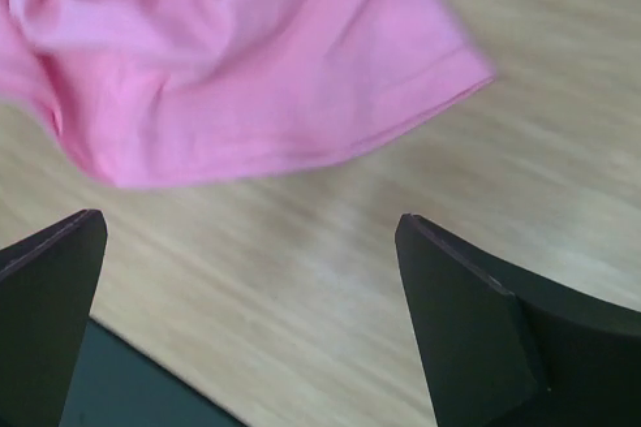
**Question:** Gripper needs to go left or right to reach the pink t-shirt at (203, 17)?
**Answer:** Left!

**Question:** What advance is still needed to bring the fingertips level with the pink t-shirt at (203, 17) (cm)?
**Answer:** That'd be 15.0 cm.

